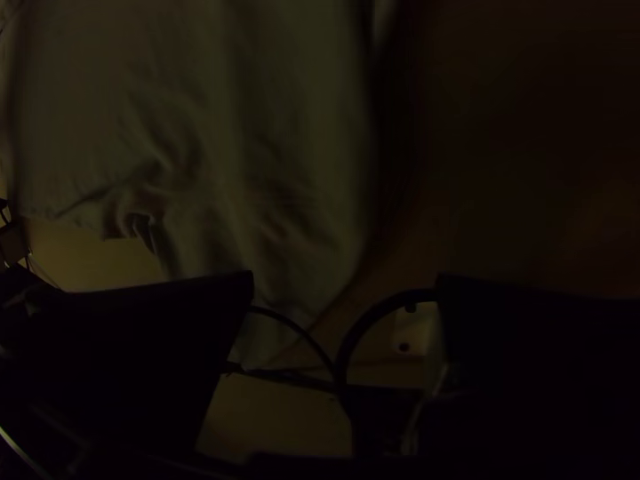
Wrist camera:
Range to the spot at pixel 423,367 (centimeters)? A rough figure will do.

Roughly 22 centimeters

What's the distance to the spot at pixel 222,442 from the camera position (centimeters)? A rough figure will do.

Roughly 45 centimeters

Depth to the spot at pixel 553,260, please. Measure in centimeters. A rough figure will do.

Roughly 15 centimeters

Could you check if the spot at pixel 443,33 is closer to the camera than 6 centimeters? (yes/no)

No

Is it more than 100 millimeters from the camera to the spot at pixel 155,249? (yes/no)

Yes

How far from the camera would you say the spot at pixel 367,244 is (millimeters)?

Roughly 166 millimeters

